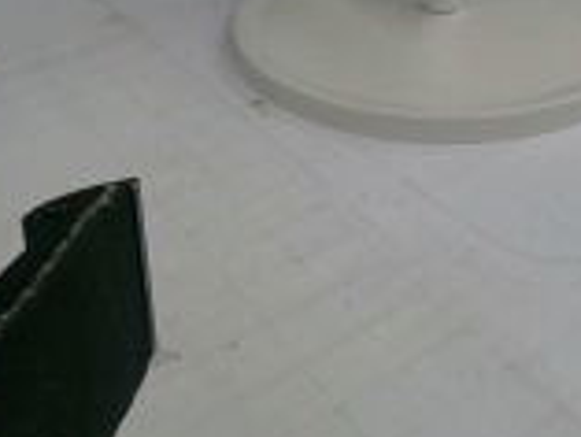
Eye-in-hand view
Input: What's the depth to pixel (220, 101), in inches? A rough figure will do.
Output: 14 in from the camera.
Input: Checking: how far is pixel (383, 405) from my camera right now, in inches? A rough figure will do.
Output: Close to 9 in.
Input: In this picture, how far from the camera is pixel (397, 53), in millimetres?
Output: I'd estimate 358 mm.
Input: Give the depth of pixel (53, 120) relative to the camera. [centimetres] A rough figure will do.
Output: It's roughly 36 cm from the lens.
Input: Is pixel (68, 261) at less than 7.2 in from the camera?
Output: yes
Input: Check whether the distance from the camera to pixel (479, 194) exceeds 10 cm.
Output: yes
